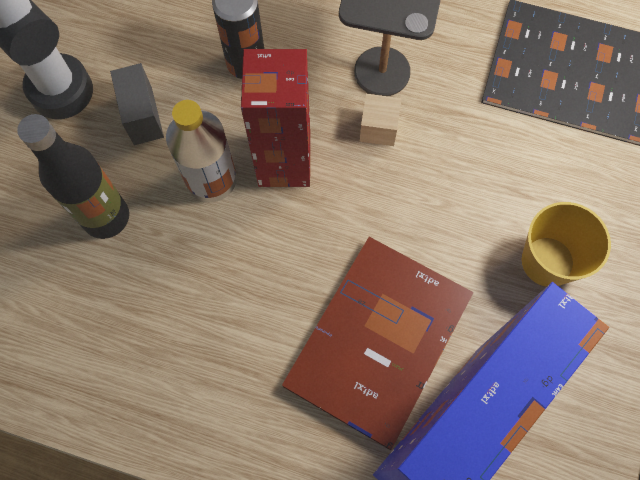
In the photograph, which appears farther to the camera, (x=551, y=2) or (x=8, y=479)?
(x=8, y=479)

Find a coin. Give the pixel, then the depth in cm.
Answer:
(416, 23), 77.4 cm

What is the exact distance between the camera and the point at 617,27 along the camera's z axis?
0.962 metres

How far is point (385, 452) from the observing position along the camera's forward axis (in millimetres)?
797

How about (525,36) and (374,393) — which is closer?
(374,393)

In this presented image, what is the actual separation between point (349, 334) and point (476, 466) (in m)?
0.324

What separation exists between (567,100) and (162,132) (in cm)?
52.3

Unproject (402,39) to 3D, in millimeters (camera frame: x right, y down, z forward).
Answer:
(111, -271, 970)

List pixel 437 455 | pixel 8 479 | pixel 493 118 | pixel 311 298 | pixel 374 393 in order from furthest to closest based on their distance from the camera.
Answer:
pixel 8 479, pixel 493 118, pixel 311 298, pixel 374 393, pixel 437 455

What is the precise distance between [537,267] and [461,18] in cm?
38.2

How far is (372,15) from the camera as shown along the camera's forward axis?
2.558ft

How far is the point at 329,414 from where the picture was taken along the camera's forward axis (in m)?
0.810

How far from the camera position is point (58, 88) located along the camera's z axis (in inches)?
35.29

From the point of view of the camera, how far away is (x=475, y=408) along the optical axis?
1.729ft

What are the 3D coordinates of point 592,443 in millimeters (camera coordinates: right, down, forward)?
(303, 226, 798)

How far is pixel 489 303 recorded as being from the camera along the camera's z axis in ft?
2.791

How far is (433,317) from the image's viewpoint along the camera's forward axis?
32.65 inches

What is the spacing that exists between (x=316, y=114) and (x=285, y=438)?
408 millimetres

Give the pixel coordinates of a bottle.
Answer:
(201, 152)
